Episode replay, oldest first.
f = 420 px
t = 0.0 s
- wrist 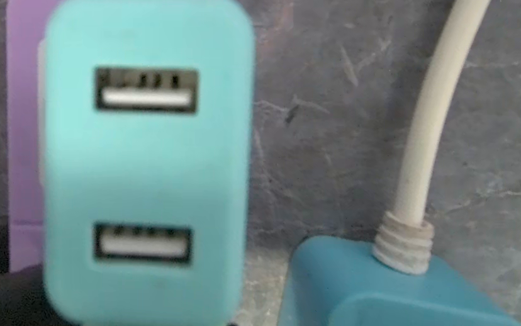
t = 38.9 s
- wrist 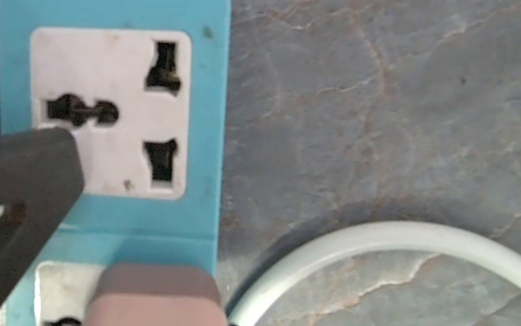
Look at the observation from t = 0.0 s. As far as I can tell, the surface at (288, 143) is 13 cm from the camera.
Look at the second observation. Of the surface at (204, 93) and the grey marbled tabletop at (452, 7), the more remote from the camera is the grey marbled tabletop at (452, 7).
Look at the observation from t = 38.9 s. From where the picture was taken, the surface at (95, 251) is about 9 cm away.
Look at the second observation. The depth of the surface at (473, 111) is 13 cm.
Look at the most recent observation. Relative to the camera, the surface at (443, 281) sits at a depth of 14 cm.
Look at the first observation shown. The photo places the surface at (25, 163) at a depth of 9 cm.
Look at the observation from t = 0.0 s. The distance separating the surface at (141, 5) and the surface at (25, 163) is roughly 6 cm.
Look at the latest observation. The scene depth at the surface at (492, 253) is 13 cm.
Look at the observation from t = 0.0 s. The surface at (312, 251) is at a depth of 14 cm.
